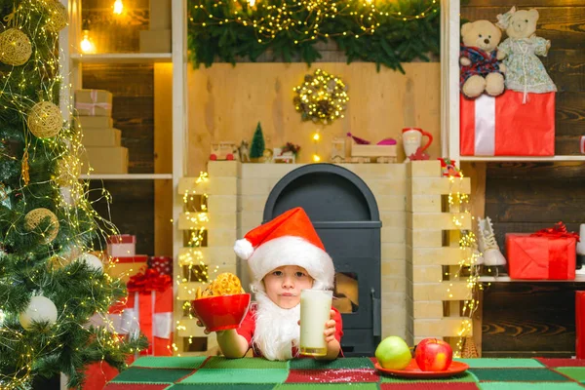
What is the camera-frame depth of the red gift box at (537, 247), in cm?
396.3
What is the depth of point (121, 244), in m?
4.03
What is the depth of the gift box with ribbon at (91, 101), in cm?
397.5
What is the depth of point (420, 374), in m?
1.74
